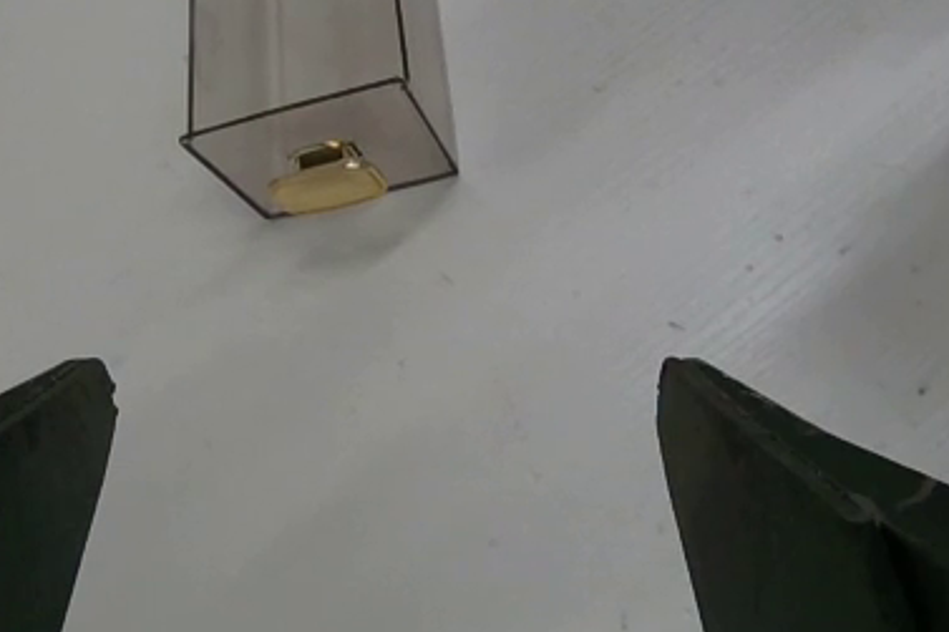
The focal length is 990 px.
jaws right of the brass latch? Reply YES or NO.
Answer: YES
Does moving the gripper forward 0.3 m result in the fingertips passing the brass latch? Reply YES or NO.
Answer: YES
